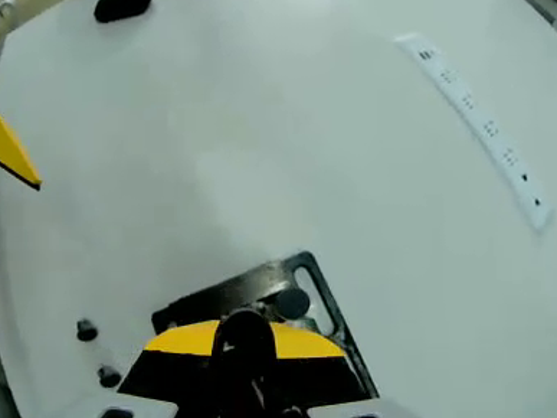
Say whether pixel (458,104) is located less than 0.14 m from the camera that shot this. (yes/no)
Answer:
no
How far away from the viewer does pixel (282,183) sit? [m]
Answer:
approximately 0.266 m
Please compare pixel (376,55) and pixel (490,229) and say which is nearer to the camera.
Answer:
pixel (490,229)
